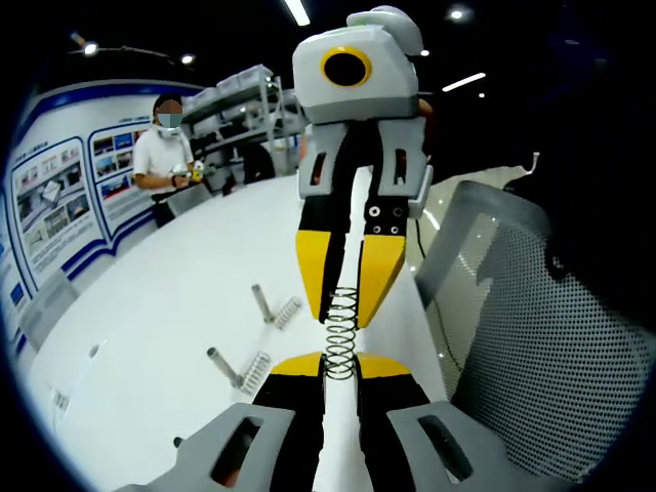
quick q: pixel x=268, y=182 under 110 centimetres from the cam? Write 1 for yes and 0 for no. 0
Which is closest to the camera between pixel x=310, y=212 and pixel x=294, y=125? Depth-wise, of pixel x=310, y=212 and pixel x=294, y=125, the nearer is pixel x=310, y=212.
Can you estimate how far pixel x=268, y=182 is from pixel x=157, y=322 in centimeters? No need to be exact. From pixel x=157, y=322 to pixel x=268, y=182 it is 132 centimetres.
